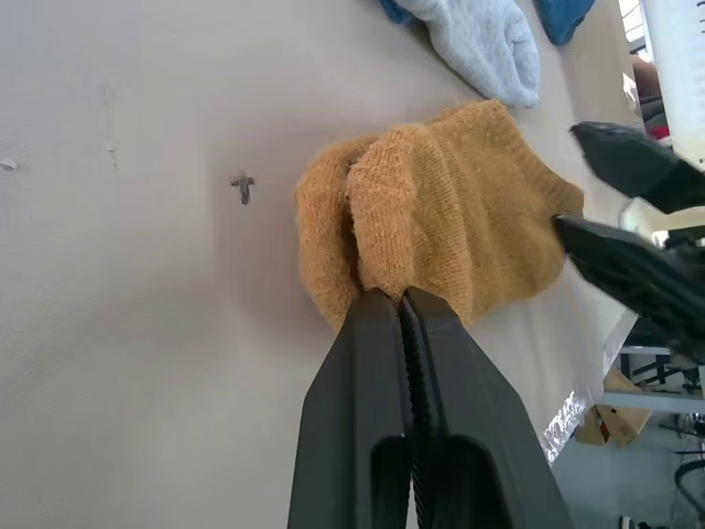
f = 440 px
**need distance the fuzzy mustard knit sock @ [440, 216] to the point at [49, 341]
Answer in cm.**
9.9 cm

**Not the pixel distance, the real one: how far is the point at [408, 298] from the point at [590, 373]? Answer in cm.**
25.9 cm

**how far away is the fuzzy mustard knit sock @ [440, 216] from the camera in this shot
Answer in cm.**
12.5 cm

**How far off is the point at [57, 207] from the point at [427, 432]? Answer in cm.**
8.5 cm

